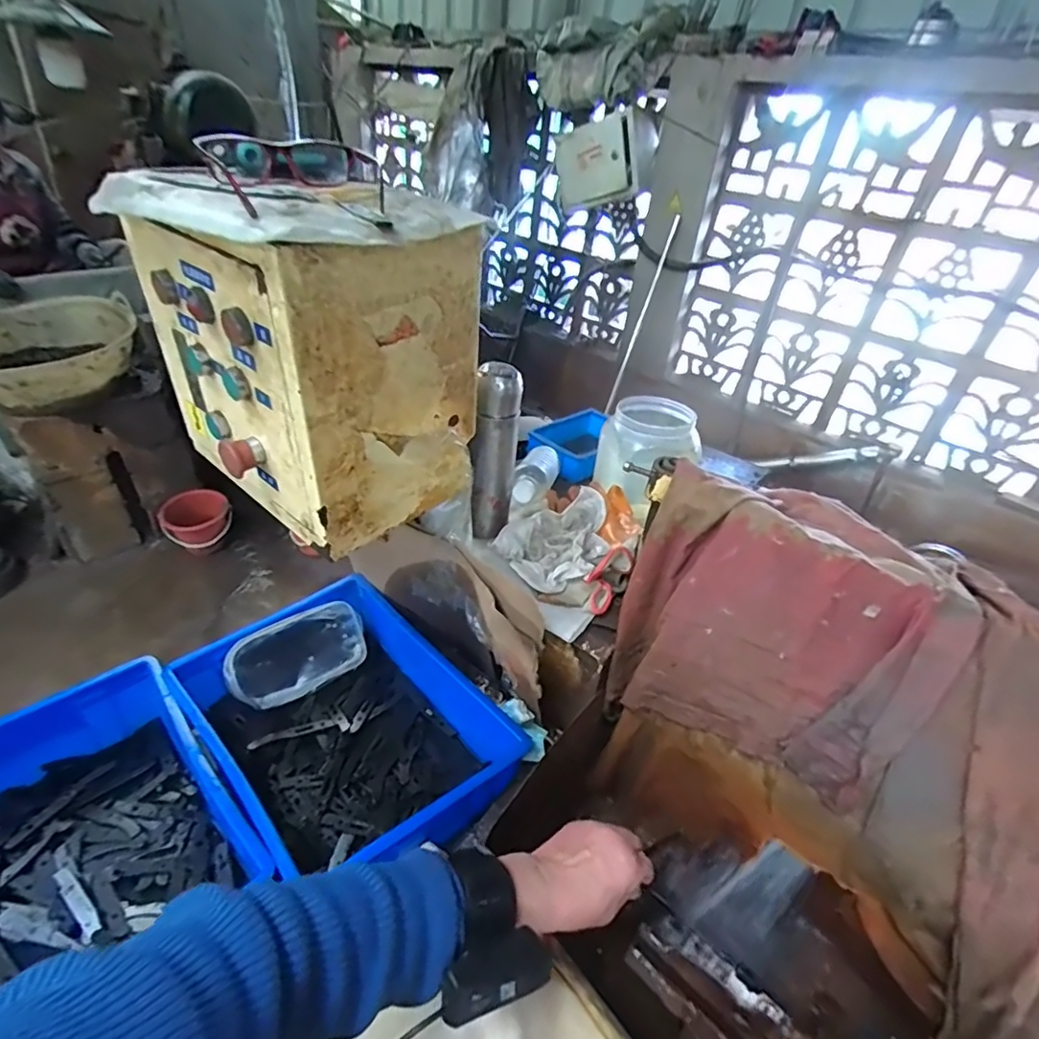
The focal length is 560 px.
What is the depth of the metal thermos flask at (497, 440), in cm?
75.0
